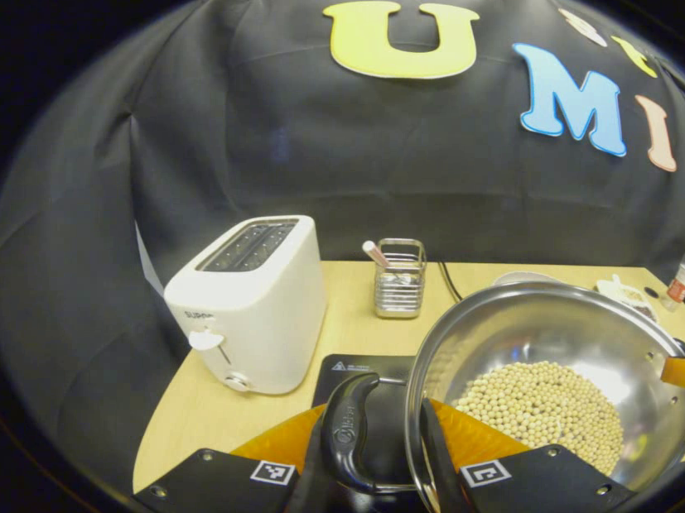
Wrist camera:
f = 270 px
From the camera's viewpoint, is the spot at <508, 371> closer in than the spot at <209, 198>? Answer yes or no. yes
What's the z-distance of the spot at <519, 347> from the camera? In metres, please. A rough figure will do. roughly 0.21 m
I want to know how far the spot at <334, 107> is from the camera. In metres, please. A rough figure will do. roughly 0.46 m
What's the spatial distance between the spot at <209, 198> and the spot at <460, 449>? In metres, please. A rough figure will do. roughly 0.66 m
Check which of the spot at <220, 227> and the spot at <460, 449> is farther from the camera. the spot at <220, 227>
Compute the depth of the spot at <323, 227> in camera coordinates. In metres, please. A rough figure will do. roughly 0.60 m
